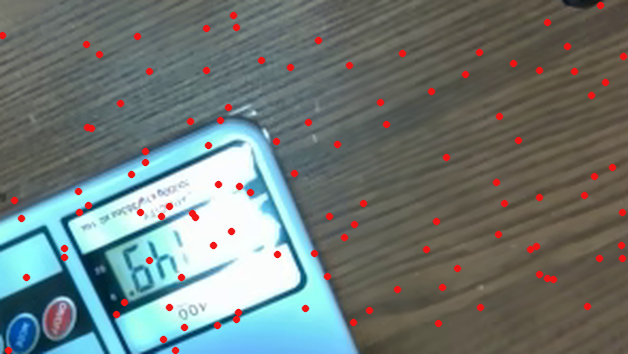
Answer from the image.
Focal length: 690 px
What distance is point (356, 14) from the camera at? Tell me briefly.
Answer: 9.4 inches or so.
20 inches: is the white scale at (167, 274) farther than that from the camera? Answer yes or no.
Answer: no
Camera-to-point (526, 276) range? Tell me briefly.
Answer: 10.8 inches, roughly.
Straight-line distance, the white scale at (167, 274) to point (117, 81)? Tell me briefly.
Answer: My estimate is 2.6 inches.
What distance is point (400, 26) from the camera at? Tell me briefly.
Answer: About 9.6 inches from the camera.
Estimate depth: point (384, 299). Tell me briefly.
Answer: It's about 10.5 inches away.
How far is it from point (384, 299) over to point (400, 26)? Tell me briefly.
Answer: Just about 3.9 inches.
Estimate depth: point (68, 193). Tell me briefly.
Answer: Maybe 8.7 inches.
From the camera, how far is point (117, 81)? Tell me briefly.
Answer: I'd estimate 9.0 inches.
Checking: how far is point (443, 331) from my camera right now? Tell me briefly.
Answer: Approximately 10.8 inches.
